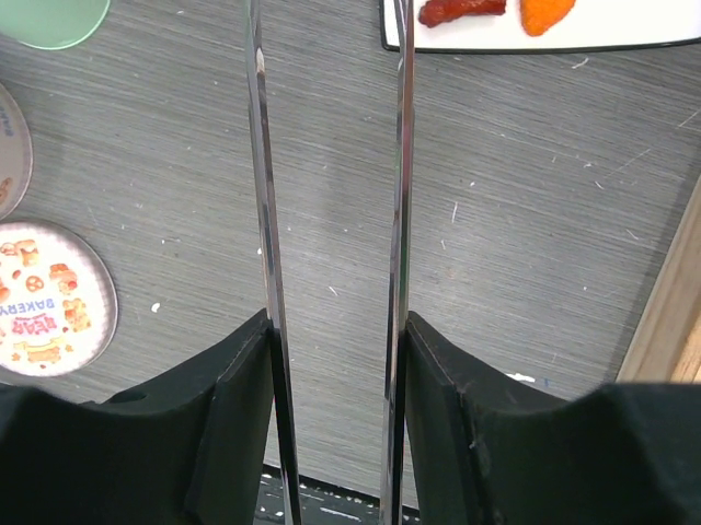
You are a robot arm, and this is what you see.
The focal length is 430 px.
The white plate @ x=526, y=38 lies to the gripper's right.
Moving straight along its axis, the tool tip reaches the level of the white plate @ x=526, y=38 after 22.4 cm.
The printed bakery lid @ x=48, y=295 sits 31.2 cm from the gripper's fingertips.
